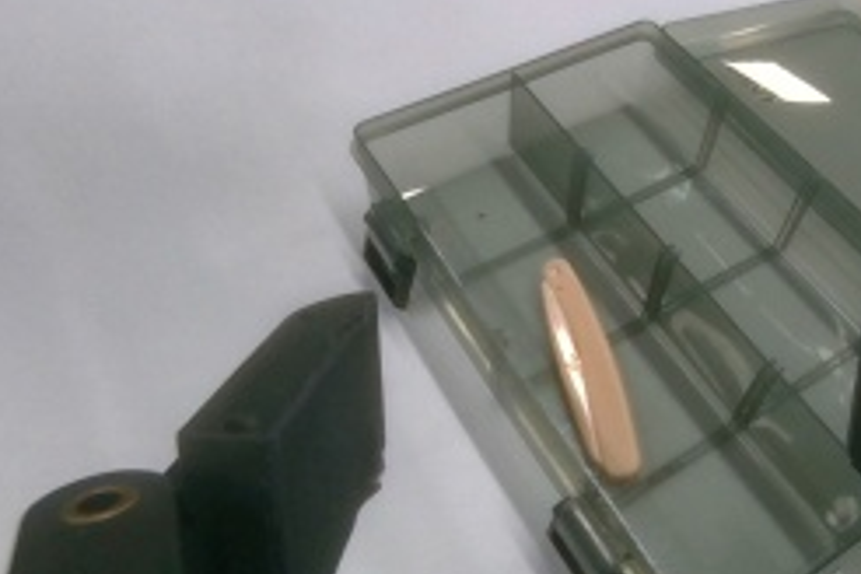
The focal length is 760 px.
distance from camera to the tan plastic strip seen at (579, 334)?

Somewhere near 10.0 in.

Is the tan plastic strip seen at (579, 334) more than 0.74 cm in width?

Yes

